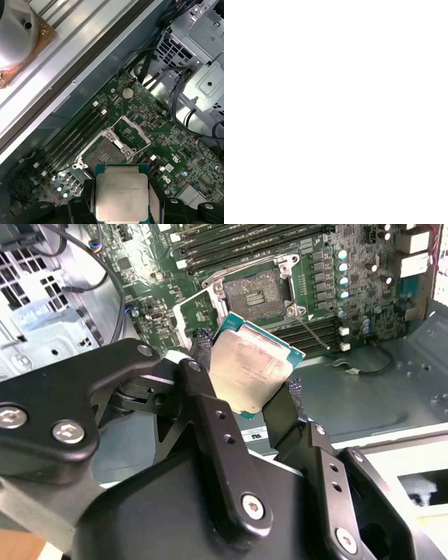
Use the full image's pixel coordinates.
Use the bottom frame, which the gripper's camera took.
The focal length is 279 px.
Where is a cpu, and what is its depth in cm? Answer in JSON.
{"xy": [249, 366], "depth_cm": 14.2}
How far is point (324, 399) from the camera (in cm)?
28.3
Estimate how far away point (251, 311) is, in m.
0.308
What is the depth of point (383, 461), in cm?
22.8
